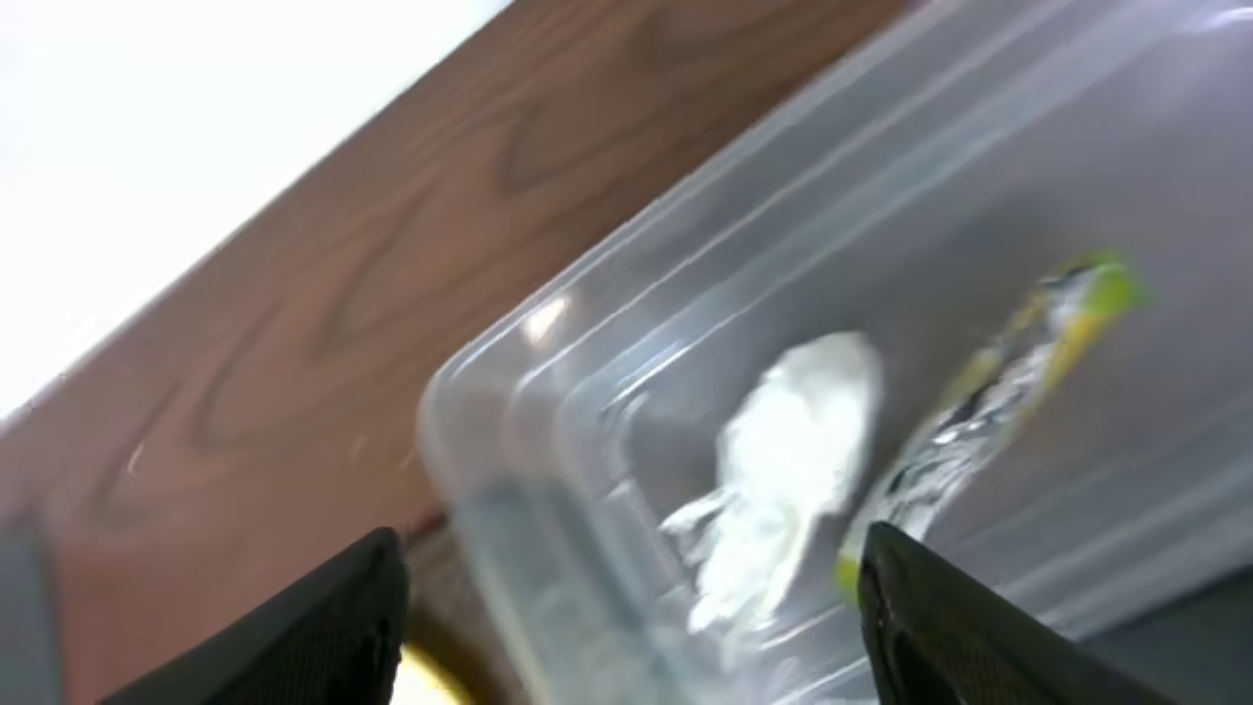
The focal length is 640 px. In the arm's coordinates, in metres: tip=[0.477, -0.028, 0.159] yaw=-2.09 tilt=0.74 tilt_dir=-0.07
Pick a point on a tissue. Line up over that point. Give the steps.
Tissue: pixel (786, 480)
Going straight down, the gripper lands at: (766, 533)
Offset right in the image: about 0.007 m
Offset up in the image: about 0.018 m
Image right, in the arm's axes = (cos(yaw), sin(yaw)) = (cos(-2.09), sin(-2.09)) = (-0.496, -0.868)
Image up, in the arm's axes = (-sin(yaw), cos(yaw)) = (0.868, -0.496)
Move = offset right * image right + offset up * image up = 0.007 * (-0.496, -0.868) + 0.018 * (0.868, -0.496) = (0.012, -0.015) m
New position = tip + move = (0.477, -0.028) + (0.012, -0.015) = (0.489, -0.043) m
Distance to move = sqrt(0.012^2 + (-0.015)^2) = 0.019 m
Lined up to begin with (within 0.02 m)? 0.019 < 0.02, so yes
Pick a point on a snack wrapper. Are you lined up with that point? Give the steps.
Snack wrapper: pixel (1019, 373)
Going straight down, the gripper lands at: (766, 533)
Offset right in the image: about 0.080 m
Offset up in the image: about 0.050 m
Image right, in the arm's axes = (cos(yaw), sin(yaw)) = (cos(-2.09), sin(-2.09)) = (-0.496, -0.868)
Image up, in the arm's axes = (-sin(yaw), cos(yaw)) = (0.868, -0.496)
Move = offset right * image right + offset up * image up = 0.080 * (-0.496, -0.868) + 0.050 * (0.868, -0.496) = (0.004, -0.094) m
New position = tip + move = (0.477, -0.028) + (0.004, -0.094) = (0.481, -0.122) m
Distance to move = sqrt(0.004^2 + (-0.094)^2) = 0.094 m
Lined up (within 0.02 m)? 0.094 >= 0.02, so no
